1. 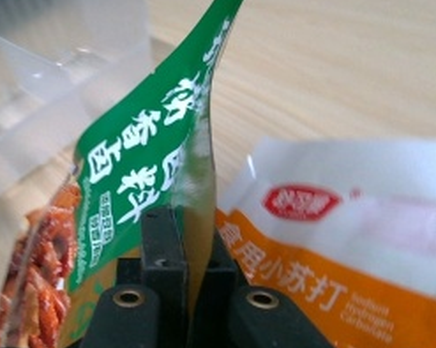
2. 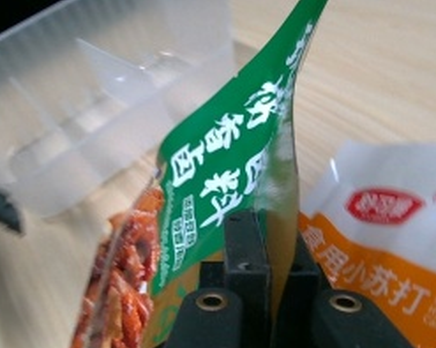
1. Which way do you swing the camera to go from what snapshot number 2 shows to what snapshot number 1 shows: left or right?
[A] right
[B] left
[A] right
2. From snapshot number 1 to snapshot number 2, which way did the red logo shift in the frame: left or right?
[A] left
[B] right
[B] right
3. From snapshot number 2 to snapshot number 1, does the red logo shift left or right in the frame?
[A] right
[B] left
[B] left
